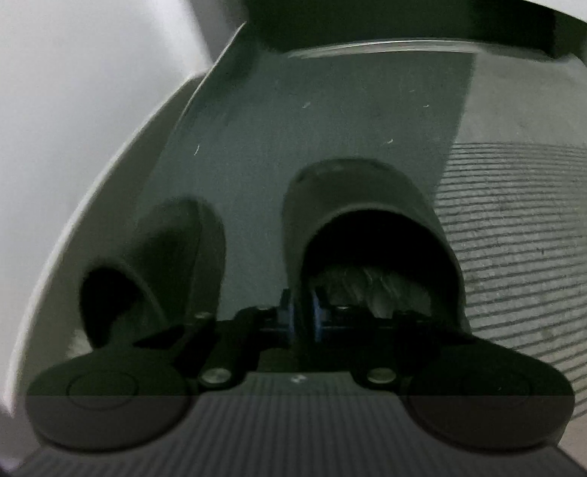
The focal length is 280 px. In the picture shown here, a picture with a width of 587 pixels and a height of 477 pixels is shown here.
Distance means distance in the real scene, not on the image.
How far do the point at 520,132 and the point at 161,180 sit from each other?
0.526m

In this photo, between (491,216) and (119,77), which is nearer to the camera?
(491,216)

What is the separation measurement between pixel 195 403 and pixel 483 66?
2.234 feet

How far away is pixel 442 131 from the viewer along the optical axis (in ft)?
1.001

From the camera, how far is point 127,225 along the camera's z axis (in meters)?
0.342

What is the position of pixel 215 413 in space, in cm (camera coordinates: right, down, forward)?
(-1.6, 3.6, 4.9)

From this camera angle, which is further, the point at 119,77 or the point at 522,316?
the point at 119,77

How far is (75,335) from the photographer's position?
22.9cm

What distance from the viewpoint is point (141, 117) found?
40.2cm

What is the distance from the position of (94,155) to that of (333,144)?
32.4 centimetres

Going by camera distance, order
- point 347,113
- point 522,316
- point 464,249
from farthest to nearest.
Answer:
point 347,113, point 464,249, point 522,316

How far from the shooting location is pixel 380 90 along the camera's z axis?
40.8 centimetres

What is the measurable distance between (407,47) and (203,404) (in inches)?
29.94

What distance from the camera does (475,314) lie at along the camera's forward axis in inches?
6.68

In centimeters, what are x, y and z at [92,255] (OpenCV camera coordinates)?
(-24.3, 2.1, 27.9)

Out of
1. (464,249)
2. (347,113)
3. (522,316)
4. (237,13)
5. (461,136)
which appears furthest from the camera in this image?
(237,13)

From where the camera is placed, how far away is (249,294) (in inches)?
9.23

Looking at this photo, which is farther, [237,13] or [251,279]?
[237,13]

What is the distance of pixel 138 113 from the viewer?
15.48 inches

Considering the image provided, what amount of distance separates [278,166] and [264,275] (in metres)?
0.152

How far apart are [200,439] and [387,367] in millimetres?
45

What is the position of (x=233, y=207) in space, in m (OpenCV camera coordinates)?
(-0.067, -0.035, 0.310)

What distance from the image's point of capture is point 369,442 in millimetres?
41
